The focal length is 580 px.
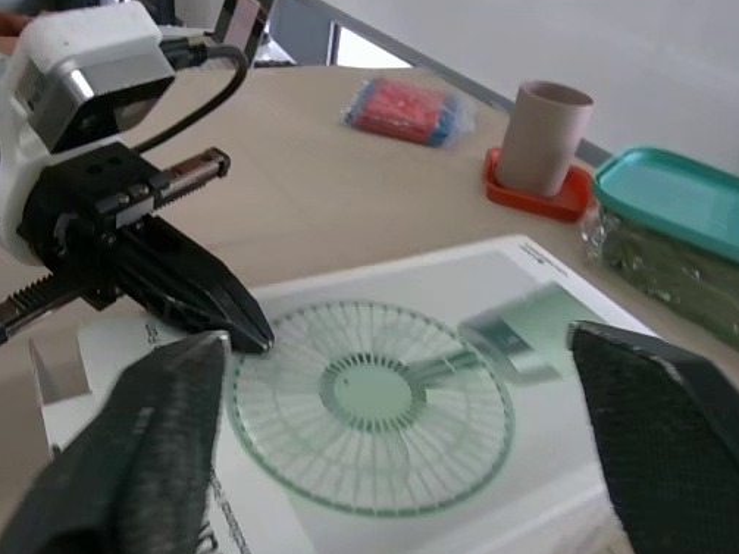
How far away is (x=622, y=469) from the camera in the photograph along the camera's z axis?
8.4 centimetres

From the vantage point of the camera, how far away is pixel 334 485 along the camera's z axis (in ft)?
0.624

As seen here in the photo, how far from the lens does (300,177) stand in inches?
21.81

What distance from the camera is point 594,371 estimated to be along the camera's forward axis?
0.096m

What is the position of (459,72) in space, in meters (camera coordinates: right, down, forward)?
(0.161, -0.365, 1.035)

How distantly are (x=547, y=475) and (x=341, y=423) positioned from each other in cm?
7.7

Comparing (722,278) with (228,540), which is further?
(722,278)

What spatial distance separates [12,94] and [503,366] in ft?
0.728

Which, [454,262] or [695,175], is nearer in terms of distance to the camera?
[454,262]

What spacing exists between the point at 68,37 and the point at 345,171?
0.403 m

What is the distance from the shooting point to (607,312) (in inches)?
11.43

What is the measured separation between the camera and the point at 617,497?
0.086 meters

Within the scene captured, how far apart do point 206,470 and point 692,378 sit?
0.071 m

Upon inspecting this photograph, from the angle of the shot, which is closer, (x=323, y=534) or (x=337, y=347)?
(x=323, y=534)

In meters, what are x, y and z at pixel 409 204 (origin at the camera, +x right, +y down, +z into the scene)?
(0.038, -0.068, 0.549)

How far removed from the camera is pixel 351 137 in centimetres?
65.5

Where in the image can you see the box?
(366, 407)

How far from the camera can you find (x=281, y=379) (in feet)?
0.736
